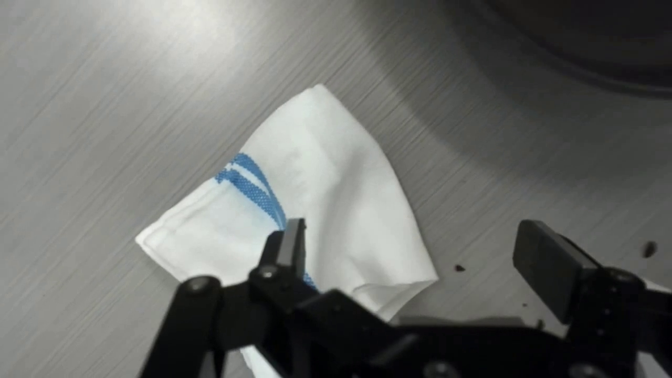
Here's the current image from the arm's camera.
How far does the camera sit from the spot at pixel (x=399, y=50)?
252 mm

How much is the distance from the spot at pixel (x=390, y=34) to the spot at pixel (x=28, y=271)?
303 mm

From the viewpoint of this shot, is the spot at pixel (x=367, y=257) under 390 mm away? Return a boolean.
True

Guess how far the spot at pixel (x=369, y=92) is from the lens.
257 mm

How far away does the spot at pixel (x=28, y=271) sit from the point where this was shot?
276 mm

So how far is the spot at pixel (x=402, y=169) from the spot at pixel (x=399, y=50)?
79 mm

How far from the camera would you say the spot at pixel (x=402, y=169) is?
265 mm

